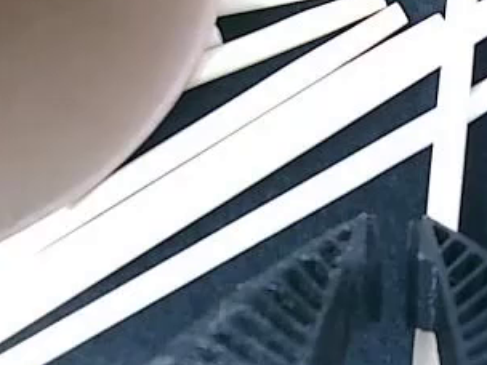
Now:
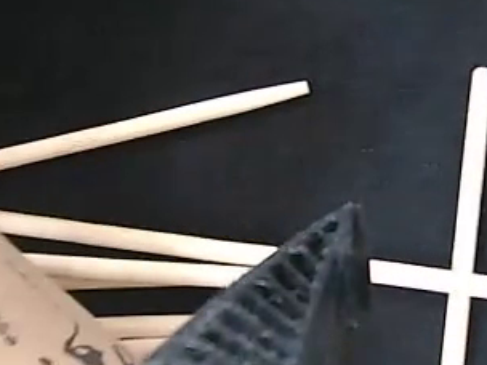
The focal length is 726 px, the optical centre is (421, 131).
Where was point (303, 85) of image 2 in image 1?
out of view
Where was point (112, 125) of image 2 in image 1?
out of view
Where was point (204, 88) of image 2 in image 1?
out of view
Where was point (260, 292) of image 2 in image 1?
on the gripper
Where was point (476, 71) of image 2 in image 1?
out of view
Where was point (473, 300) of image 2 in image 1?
out of view
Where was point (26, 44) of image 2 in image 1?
out of view
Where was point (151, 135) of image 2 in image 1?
out of view
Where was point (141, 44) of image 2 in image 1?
out of view
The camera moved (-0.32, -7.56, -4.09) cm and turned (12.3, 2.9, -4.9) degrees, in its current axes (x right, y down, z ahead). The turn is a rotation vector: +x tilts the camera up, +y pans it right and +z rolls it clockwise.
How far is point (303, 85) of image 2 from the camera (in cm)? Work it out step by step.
Match in image 1: out of view, so can't triangulate
Estimated depth ≈ 21.0 cm
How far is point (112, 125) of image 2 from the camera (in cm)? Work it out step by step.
Match in image 1: out of view, so can't triangulate
Estimated depth ≈ 20.8 cm
